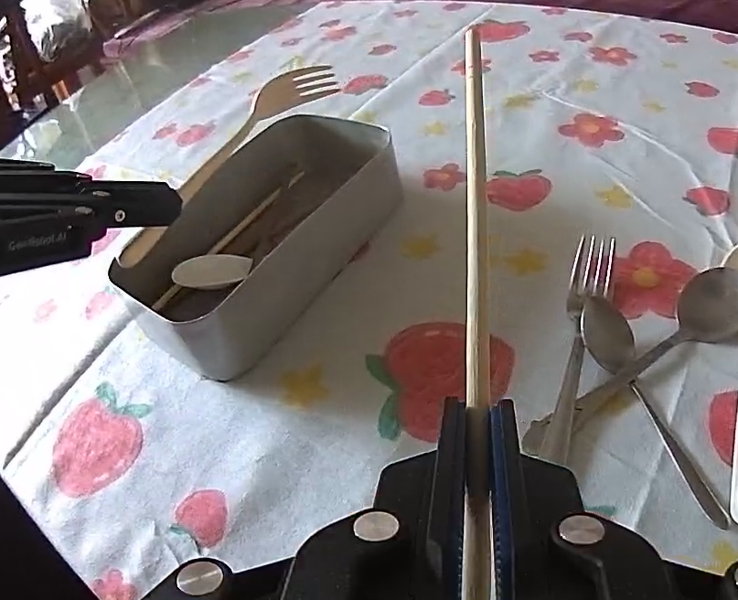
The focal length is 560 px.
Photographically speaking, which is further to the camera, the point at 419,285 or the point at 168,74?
the point at 168,74

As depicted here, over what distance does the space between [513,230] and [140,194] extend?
241 mm

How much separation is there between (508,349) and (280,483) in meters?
0.14

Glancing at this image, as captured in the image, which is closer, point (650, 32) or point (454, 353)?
point (454, 353)

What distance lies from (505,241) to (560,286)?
2.18 inches

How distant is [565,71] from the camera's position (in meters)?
0.52

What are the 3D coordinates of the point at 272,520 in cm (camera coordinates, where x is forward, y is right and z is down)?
(26.7, -5.2, 11.0)

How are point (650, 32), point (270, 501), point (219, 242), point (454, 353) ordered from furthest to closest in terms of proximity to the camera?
point (650, 32) → point (219, 242) → point (454, 353) → point (270, 501)

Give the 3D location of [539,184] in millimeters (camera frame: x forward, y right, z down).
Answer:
(399, 125, -86)

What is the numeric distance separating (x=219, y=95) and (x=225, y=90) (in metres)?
0.02

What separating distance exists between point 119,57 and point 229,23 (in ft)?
2.71

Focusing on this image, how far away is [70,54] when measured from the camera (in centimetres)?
166.2

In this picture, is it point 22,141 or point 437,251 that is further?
point 22,141

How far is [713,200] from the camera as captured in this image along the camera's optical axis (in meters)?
0.34

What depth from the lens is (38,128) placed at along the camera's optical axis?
82.6cm

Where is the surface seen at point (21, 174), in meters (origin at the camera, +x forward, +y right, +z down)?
(0.228, -0.169, -0.056)

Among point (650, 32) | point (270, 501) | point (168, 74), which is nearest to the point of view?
point (270, 501)

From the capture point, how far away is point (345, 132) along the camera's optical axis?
16.94 inches

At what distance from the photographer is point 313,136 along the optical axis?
1.481 ft

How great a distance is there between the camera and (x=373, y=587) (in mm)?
74

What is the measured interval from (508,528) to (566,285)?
27.0 cm

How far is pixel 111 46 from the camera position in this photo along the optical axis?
1552 millimetres

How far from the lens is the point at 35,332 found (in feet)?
1.40
